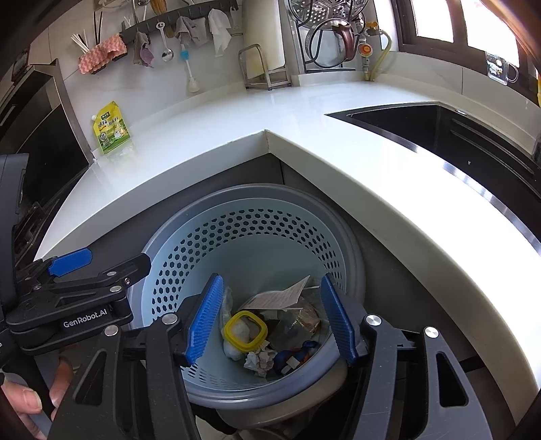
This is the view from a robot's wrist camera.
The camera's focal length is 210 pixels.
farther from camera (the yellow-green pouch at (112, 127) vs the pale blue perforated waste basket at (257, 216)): The yellow-green pouch.
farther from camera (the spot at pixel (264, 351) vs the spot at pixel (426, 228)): The spot at pixel (264, 351).
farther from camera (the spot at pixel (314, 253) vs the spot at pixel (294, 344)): The spot at pixel (294, 344).
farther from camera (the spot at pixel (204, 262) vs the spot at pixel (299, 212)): The spot at pixel (204, 262).
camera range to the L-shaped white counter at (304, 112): 29.0 cm.
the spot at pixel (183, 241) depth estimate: 28.8 cm.
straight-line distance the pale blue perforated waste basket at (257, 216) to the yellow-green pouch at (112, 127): 69.6 cm.
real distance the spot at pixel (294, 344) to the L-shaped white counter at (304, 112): 41.1 cm.
